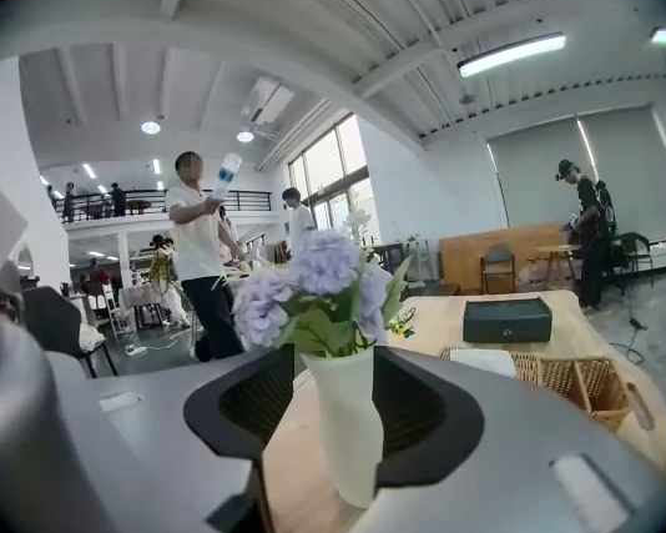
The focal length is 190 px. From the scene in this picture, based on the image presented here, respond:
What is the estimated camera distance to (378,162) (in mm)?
3692

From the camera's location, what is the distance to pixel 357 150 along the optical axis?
444.3 cm

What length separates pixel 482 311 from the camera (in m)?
0.46

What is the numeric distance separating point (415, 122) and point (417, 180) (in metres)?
1.07

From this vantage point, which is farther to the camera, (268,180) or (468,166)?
(268,180)

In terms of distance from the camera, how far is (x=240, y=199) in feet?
21.24

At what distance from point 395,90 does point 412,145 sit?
1135 mm

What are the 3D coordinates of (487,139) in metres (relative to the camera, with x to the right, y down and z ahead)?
(2.597, -2.111, 2.228)

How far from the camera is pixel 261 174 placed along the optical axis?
6.93m

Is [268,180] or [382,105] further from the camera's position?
[268,180]

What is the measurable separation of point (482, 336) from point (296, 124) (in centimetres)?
640.3

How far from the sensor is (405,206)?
3462 mm

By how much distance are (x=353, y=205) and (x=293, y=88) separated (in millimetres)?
3646

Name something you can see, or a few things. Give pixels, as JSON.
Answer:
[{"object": "vase", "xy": [346, 430]}]

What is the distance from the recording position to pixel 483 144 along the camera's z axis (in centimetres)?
228.4

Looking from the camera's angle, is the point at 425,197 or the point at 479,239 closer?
the point at 479,239

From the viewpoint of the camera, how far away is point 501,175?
2.24 meters

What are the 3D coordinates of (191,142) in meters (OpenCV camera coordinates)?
(-5.098, -4.334, 5.024)
